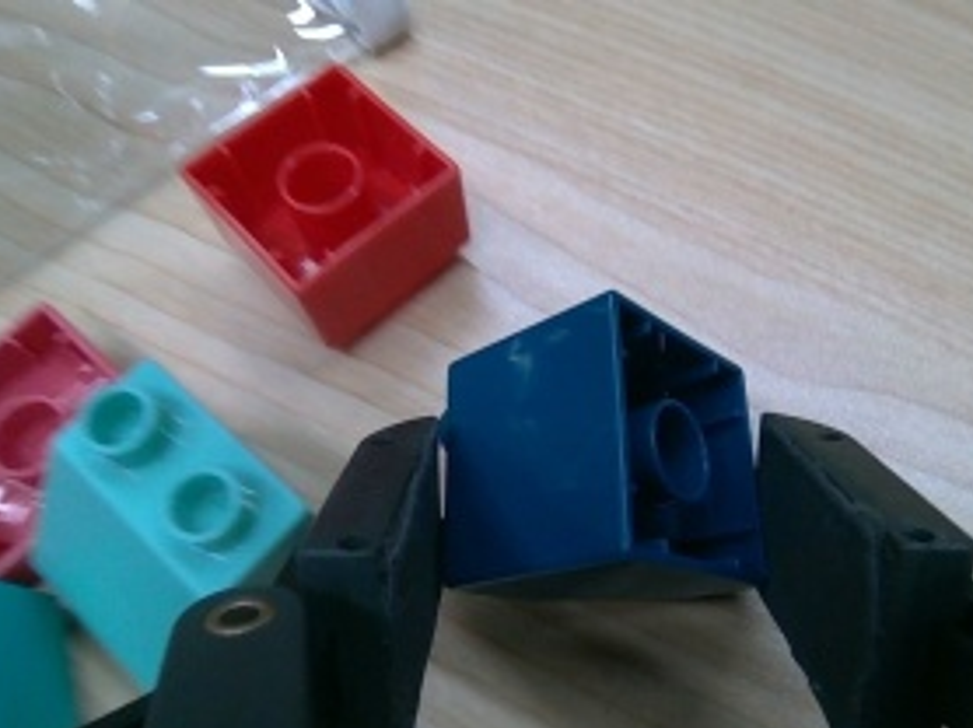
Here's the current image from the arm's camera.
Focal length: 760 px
1. Roughly how far is the red block at pixel (327, 187) from the blue brick at pixel (593, 421) in the actual scene? Tell me briefly.
My estimate is 0.071 m.
2. would the red block at pixel (327, 187) be more than 0.06 m across
no
3. What distance separates the blue brick at pixel (593, 421) from the camera? Tell me briefly.
It's roughly 0.077 m from the lens.
